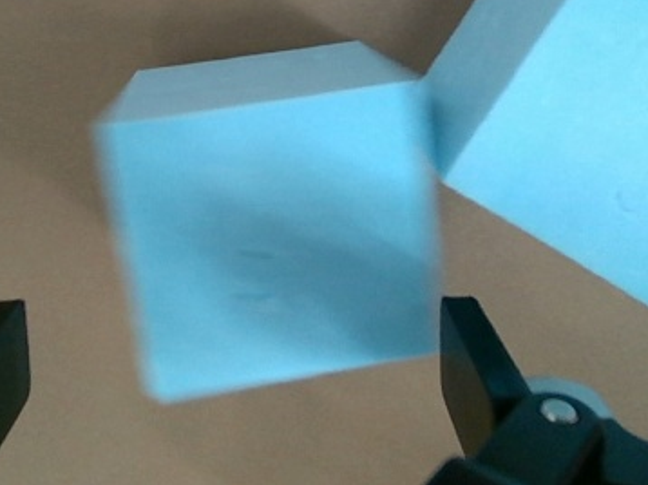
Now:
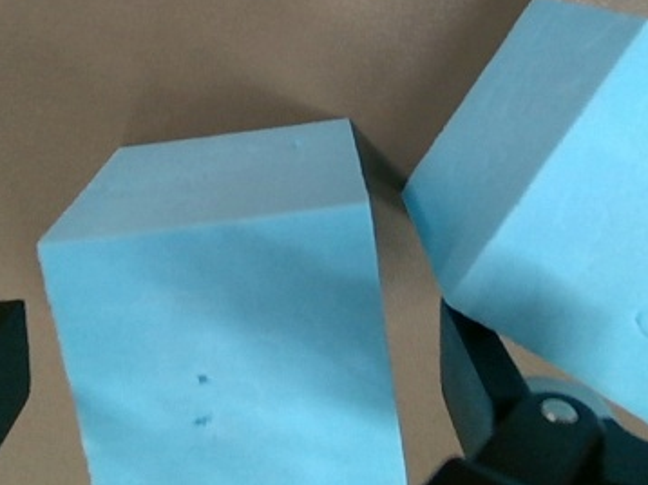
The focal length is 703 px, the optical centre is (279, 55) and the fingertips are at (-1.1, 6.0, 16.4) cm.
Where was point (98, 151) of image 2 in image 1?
[117, 84]
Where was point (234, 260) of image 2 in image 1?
[276, 138]
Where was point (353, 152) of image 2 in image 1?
[371, 57]
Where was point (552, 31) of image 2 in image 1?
out of view
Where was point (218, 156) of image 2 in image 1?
[243, 68]
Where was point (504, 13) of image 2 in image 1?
out of view
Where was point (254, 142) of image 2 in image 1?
[273, 58]
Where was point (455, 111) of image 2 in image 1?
[454, 31]
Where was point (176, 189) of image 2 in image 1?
[212, 87]
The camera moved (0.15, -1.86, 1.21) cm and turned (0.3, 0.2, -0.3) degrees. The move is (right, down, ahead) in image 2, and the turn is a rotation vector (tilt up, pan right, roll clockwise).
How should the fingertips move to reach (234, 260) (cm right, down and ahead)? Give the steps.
Same point in image 1: (276, 138)
Lens distortion: small
Corrected for the turn = (276, 138) rotated by (-0.3, -0.2, 0.3) degrees = (273, 142)
Disparity in y = 142 - 260 = -118 px
Pixels from centre = 142 - 55 = 87 px
Depth = (focal length * move down - pixels from centre * move ahead) / disparity = (703 * (-1.86) - 87 * 1.21) / (-118) = (-1307.58 - 105.27) / (-118) = -1412.85 / (-118) = 12.0 cm
Right of the camera = (x - centre x) * depth / focal length = (234 - 279) * 12.0 / 703 = -0.8 cm
Down from the camera = (y - centre y) * depth / focal length = (260 - 55) * 12.0 / 703 = 3.5 cm
From the fingertips = (right, down, depth) - fingertips = (-0.8, 3.5, 12.0) - (-1.1, 6.0, 16.4) = (0.3, -2.5, -4.4) cm
Between the fingers? no
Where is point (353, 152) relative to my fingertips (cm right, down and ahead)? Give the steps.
Same point in image 1: (371, 57)
Lens distortion: small
Corrected for the turn = (371, 57) rotated by (-0.3, -0.2, 0.3) degrees = (368, 61)
Disparity in y = 61 - 152 = -91 px
Pixels from centre = 61 - 55 = 6 px
Depth = (focal length * move down - pixels from centre * move ahead) / disparity = (703 * (-1.86) - 6 * 1.21) / (-91) = (-1307.58 - 7.26) / (-91) = -1314.84 / (-91) = 14.4 cm
Right of the camera = (x - centre x) * depth / focal length = (353 - 279) * 14.4 / 703 = 1.5 cm
Down from the camera = (y - centre y) * depth / focal length = (152 - 55) * 14.4 / 703 = 2.0 cm
From the fingertips = (right, down, depth) - fingertips = (1.5, 2.0, 14.4) - (-1.1, 6.0, 16.4) = (2.6, -4.0, -2.0) cm
Between the fingers? no
